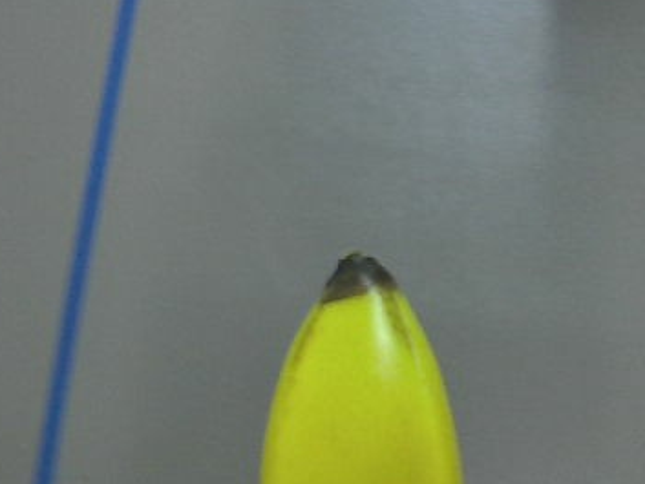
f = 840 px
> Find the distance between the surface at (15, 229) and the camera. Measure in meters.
0.484 meters
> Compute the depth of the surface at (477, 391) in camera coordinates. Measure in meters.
0.422 meters
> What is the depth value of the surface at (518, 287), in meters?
0.429 meters
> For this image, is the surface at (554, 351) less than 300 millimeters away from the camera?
no
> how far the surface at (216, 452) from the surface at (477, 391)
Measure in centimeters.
13.6 centimeters
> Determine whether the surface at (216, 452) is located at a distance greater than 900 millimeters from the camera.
no
